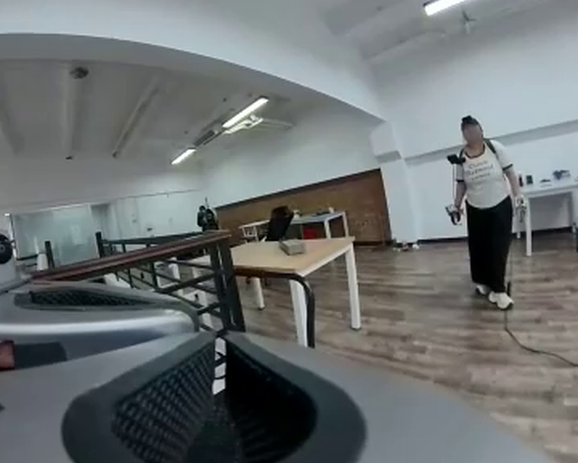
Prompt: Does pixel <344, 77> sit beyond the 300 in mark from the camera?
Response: no

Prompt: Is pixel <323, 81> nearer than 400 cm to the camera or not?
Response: yes

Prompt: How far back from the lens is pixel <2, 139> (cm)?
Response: 256.3 cm

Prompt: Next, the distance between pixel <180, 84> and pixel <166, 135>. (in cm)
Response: 230.0 cm

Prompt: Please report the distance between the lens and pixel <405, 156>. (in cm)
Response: 414.7 cm

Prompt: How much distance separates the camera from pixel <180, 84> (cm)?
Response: 338.9 cm

